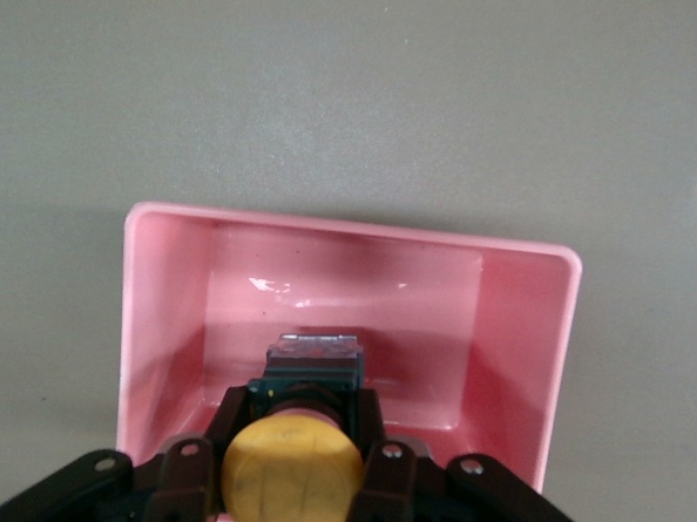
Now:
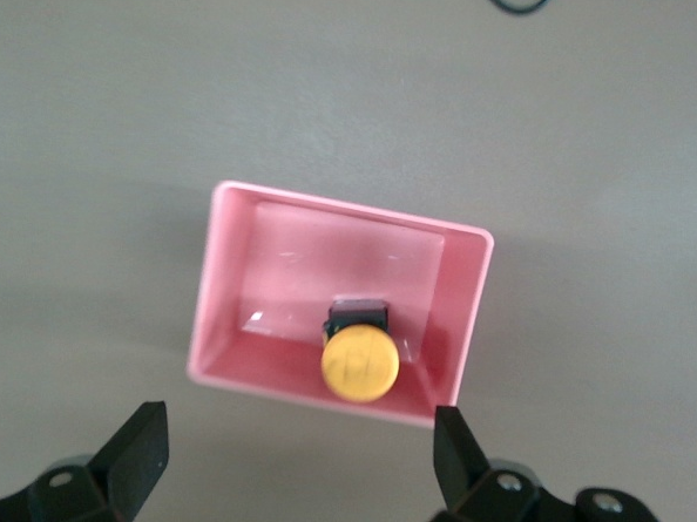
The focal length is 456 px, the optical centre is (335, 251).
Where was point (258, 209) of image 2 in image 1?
[214, 234]
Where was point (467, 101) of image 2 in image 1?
[499, 65]
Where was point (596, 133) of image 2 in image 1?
[681, 100]
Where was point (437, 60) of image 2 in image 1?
[453, 9]
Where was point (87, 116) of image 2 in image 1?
out of view
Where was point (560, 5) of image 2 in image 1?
out of view
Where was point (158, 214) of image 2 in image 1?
[72, 249]
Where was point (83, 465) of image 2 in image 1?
on the gripper
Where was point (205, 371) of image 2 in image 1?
hidden
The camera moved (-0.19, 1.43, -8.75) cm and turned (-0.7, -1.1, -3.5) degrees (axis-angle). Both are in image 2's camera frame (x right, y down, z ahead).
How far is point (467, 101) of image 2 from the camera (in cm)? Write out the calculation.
Same point in image 1: (499, 65)
Lens distortion: small
With the camera's turn undone = (499, 65) rotated by (0.7, 1.1, 3.5) degrees = (521, 68)
Disparity in x = 521 - 467 = 54 px
Pixels from centre = 521 - 335 = 186 px
Depth = (focal length × move right - pixels from centre × move ahead) / disparity = (456 × (-0.19) - 186 × (-8.75)) / 54 = (-86.64 - (-1627.5)) / 54 = 1540.86 / 54 = 28.5 cm
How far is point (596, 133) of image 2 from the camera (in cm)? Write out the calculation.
Same point in image 1: (681, 100)
Lens distortion: small
With the camera's turn undone = (681, 100) rotated by (0.7, 1.1, 3.5) degrees = (705, 114)
Disparity in x = 705 - 596 = 109 px
Pixels from centre = 705 - 335 = 370 px
Depth = (focal length × move right - pixels from centre × move ahead) / disparity = (456 × (-0.19) - 370 × (-8.75)) / 109 = (-86.64 - (-3237.5)) / 109 = 3150.86 / 109 = 28.9 cm
